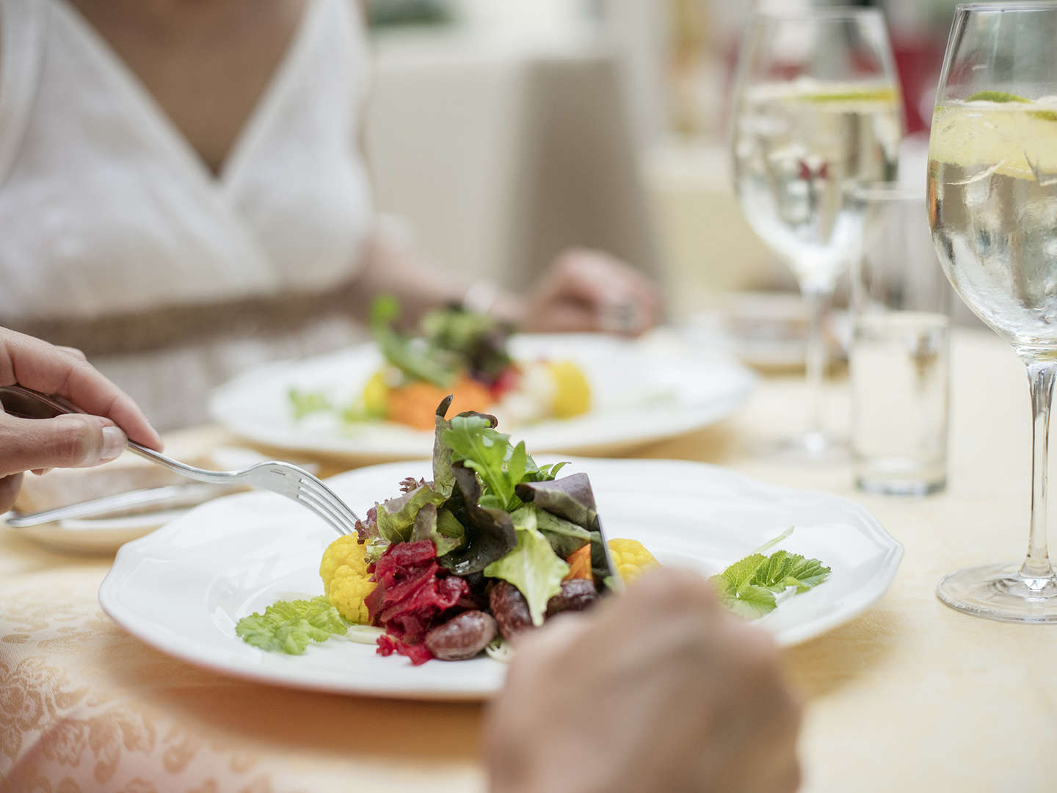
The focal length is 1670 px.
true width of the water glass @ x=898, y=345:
4.4 cm.
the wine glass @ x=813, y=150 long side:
22.1 cm.
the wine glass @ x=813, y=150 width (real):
8.0 cm.
